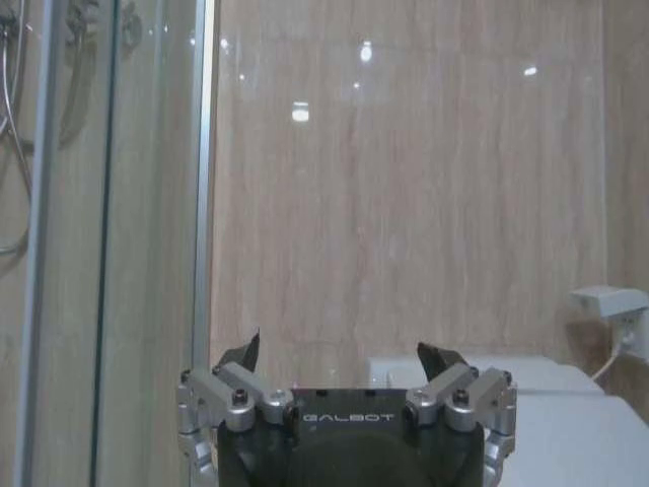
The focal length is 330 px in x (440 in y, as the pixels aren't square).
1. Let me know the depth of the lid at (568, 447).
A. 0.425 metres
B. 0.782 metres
A
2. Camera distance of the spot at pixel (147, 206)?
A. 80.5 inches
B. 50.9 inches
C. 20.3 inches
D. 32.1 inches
C
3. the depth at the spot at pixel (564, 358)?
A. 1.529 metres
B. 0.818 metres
B
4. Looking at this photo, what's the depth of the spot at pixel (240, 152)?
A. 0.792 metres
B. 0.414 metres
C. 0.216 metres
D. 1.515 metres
A
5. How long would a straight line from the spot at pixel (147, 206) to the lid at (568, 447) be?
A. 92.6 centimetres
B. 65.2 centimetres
B
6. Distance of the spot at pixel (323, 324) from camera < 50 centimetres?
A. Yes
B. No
B
